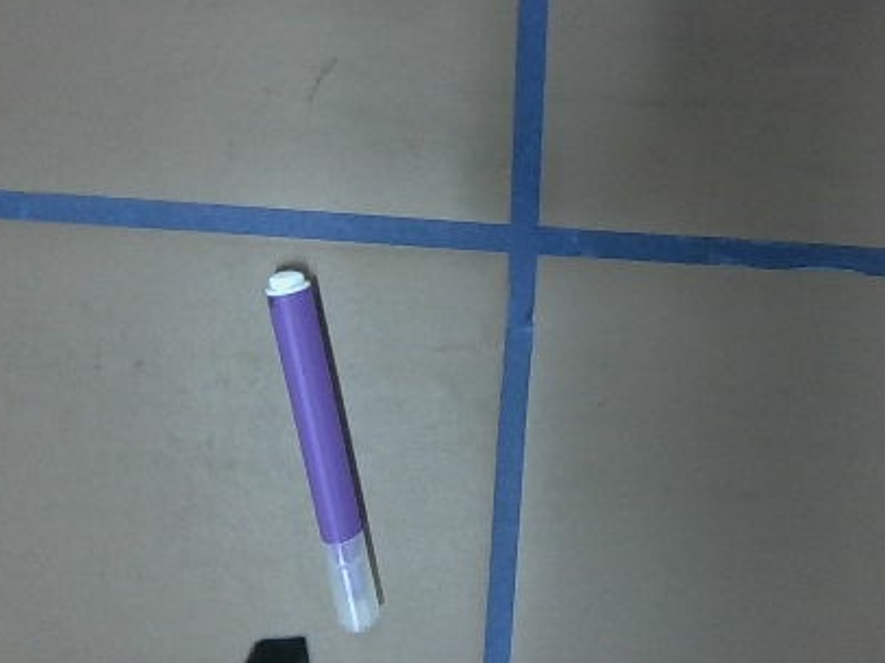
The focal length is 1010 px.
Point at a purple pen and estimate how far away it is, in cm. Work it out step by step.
Position in the image: (303, 353)
Endpoints: (285, 270), (364, 628)
Apparent size = √((364 − 285)² + (628 − 270)²) = 367 px
True size ≈ 13.6 cm
Distance from the camera = focal length × true size ÷ apparent size = 1010 × 13.6 ÷ 367 = 37.4 cm
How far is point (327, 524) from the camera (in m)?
0.359
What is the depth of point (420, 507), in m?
0.371
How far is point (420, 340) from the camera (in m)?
0.357
